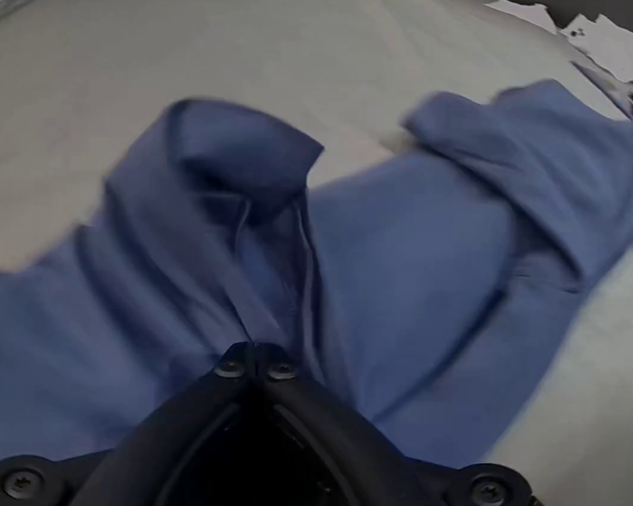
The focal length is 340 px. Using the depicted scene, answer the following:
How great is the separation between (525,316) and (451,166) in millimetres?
96

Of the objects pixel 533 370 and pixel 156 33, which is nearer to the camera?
pixel 533 370

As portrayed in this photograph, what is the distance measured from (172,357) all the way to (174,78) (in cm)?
24.0

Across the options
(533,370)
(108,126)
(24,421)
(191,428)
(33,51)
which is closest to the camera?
(191,428)

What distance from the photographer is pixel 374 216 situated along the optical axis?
6.68 inches

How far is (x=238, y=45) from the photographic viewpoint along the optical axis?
0.968ft

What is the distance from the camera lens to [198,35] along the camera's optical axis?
309 millimetres

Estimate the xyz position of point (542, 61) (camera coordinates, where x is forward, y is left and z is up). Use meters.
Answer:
(0.365, -0.334, 0.247)

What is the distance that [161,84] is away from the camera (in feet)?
0.790

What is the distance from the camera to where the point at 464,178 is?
18.7cm

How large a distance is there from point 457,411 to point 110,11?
0.657 meters

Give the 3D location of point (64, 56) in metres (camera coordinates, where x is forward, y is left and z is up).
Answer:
(0.280, 0.299, 0.229)

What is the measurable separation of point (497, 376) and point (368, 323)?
6.4 centimetres

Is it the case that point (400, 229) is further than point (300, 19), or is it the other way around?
point (300, 19)

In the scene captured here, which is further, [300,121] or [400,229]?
[300,121]

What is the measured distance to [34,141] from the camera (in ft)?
0.621

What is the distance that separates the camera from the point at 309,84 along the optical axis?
0.253 meters

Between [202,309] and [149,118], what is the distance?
166 millimetres

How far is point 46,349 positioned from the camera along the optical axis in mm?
117

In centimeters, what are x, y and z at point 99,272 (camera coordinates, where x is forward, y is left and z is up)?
(13.4, 9.8, -1.2)

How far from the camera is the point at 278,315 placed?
0.447 feet

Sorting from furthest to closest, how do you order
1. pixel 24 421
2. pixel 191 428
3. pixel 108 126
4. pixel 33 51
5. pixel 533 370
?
pixel 33 51, pixel 108 126, pixel 533 370, pixel 24 421, pixel 191 428

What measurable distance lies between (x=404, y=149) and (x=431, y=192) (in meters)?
0.045
